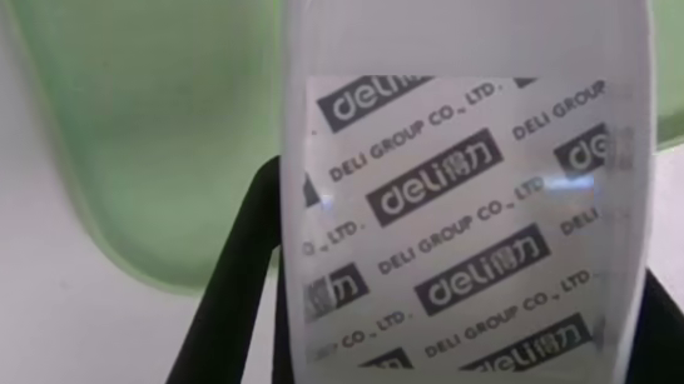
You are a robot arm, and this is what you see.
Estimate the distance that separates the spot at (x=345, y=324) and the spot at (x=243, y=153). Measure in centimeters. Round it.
~17 cm
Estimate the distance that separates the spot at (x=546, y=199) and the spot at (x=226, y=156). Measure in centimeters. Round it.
~18 cm
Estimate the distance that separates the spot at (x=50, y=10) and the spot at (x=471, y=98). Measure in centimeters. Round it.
~19 cm
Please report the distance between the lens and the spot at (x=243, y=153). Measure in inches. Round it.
I'd estimate 10 in.
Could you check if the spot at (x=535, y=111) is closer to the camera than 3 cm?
No.
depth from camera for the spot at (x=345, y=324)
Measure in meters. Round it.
Roughly 0.09 m.
